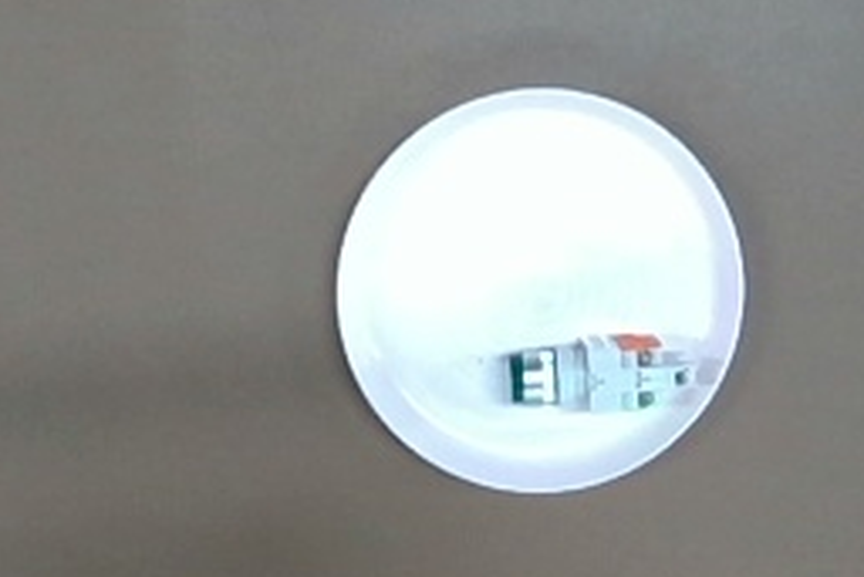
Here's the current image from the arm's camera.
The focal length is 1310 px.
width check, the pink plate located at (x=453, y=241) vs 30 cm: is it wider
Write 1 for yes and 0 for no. 0
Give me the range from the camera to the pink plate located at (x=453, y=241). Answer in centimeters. Roughly 60.5 cm
